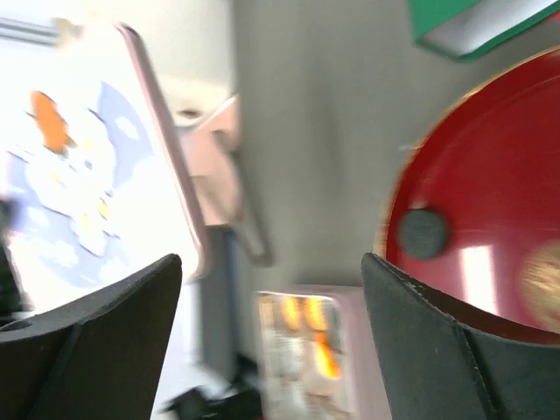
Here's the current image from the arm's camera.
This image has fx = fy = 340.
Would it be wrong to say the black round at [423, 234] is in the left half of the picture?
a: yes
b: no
a: yes
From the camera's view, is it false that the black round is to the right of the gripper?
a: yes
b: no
b: no
